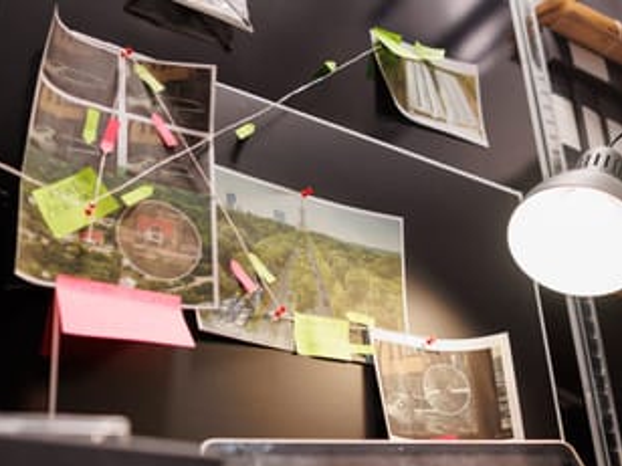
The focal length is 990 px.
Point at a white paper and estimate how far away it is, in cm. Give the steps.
Location: (447, 386)
Edge pixels: (376, 368), (520, 408)
Size in the image = sqrt((520 - 376)^2 + (408 - 368)^2) = 149 px
Real size ≈ 17.8 cm
Distance from the camera = focal length * real size / size in the image = 990 * 17.8 / 149 = 118.3 cm
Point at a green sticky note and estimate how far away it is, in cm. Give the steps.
Location: (73, 202)
Edge pixels: (39, 210), (112, 196)
Size in the image = sqrt((112 - 39)^2 + (210 - 196)^2) = 74 px
Real size ≈ 7.2 cm
Distance from the camera = focal length * real size / size in the image = 990 * 7.2 / 74 = 96.3 cm
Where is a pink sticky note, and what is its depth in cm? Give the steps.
Location: (120, 313)
Edge pixels: (55, 299), (190, 331)
Size in the image = sqrt((190 - 55)^2 + (331 - 299)^2) = 139 px
Real size ≈ 13.3 cm
Distance from the camera = focal length * real size / size in the image = 990 * 13.3 / 139 = 94.7 cm
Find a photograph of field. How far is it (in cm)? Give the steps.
Location: (124, 180)
Edge pixels: (93, 39), (140, 287)
Size in the image = sqrt((140 - 93)^2 + (287 - 39)^2) = 252 px
Real size ≈ 25.7 cm
Distance from the camera = focal length * real size / size in the image = 990 * 25.7 / 252 = 101.0 cm
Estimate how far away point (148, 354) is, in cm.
98.7
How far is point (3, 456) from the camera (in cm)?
56.2
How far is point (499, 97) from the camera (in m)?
1.455
